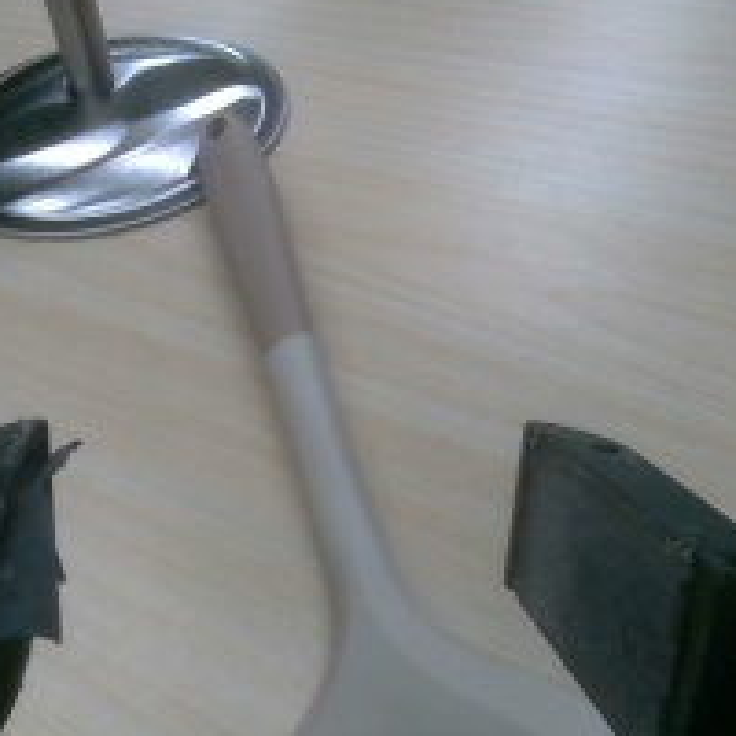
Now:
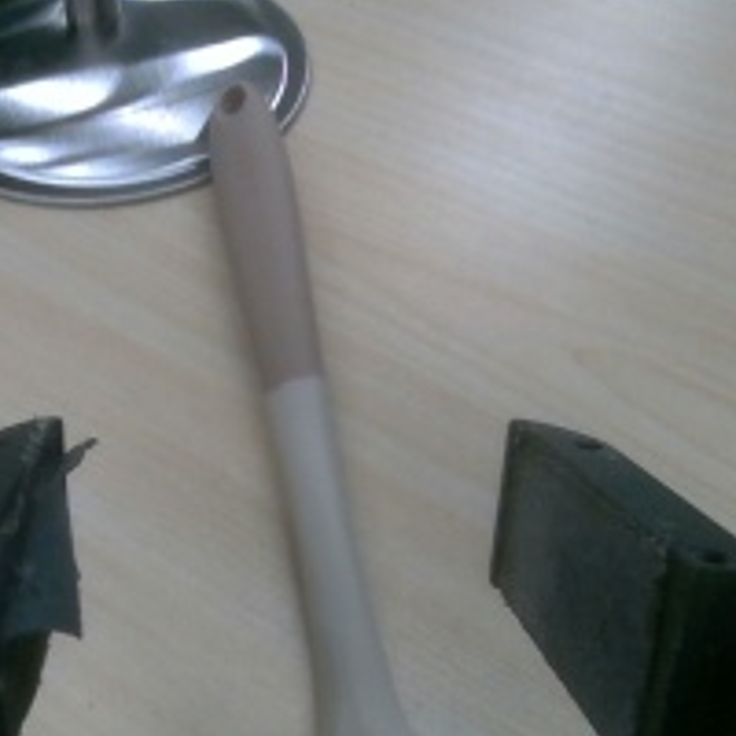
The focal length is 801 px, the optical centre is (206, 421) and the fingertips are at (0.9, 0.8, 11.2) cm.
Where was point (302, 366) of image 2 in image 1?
[292, 328]
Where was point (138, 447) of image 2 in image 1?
[155, 418]
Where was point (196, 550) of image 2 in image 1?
[212, 494]
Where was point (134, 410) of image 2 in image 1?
[150, 390]
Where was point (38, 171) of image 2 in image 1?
[55, 213]
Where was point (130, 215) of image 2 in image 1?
[137, 236]
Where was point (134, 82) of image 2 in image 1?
[135, 135]
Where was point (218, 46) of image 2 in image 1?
[207, 97]
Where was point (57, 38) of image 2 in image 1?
[63, 107]
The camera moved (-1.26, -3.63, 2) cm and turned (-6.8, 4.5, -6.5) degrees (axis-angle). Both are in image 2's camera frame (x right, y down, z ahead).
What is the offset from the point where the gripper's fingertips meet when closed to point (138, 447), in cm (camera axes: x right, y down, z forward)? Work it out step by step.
Same point in image 1: (155, 418)
Lens distortion: small
Without the rotation = (155, 418) rotated by (6.8, -4.5, 6.5) degrees = (97, 313)
Disparity in y = 313 - 447 = -134 px
Pixels from centre = 313 - 421 = -108 px
Depth = (focal length × move down - pixels from centre × move ahead) / disparity = (801 × (-3.63) - (-108) × 2) / (-134) = (-2907.63 - (-216)) / (-134) = -2691.63 / (-134) = 20.1 cm
Right of the camera = (x - centre x) × depth / focal length = (138 - 206) × 20.1 / 801 = -1.7 cm
Down from the camera = (y - centre y) × depth / focal length = (447 - 421) × 20.1 / 801 = 0.7 cm
Offset = (right, down, depth) - fingertips = (-1.7, 0.7, 20.1) - (0.9, 0.8, 11.2) = (-2.6, -0.1, 8.9) cm
Between the fingers? no
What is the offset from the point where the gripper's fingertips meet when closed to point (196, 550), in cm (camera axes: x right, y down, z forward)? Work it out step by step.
Same point in image 1: (212, 494)
Lens distortion: small
Without the rotation = (212, 494) rotated by (6.8, -4.5, 6.5) degrees = (146, 396)
Disparity in y = 396 - 550 = -154 px
Pixels from centre = 396 - 421 = -25 px
Depth = (focal length × move down - pixels from centre × move ahead) / disparity = (801 × (-3.63) - (-25) × 2) / (-154) = (-2907.63 - (-50)) / (-154) = -2857.63 / (-154) = 18.6 cm
Right of the camera = (x - centre x) × depth / focal length = (196 - 206) × 18.6 / 801 = -0.2 cm
Down from the camera = (y - centre y) × depth / focal length = (550 - 421) × 18.6 / 801 = 3.0 cm
Offset = (right, down, depth) - fingertips = (-0.2, 3.0, 18.6) - (0.9, 0.8, 11.2) = (-1.1, 2.2, 7.4) cm
Between the fingers? no
